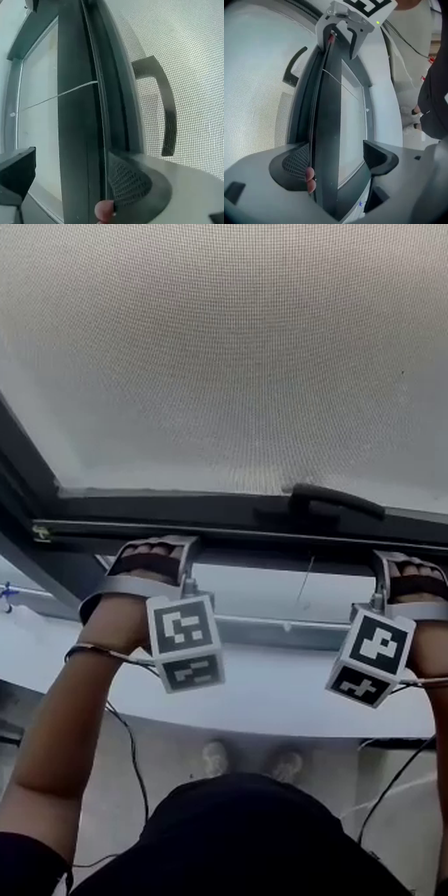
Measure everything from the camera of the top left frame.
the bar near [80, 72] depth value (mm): 122
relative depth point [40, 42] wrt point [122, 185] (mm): 361
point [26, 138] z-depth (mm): 443
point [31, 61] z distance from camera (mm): 474
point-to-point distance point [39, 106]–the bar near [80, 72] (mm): 412
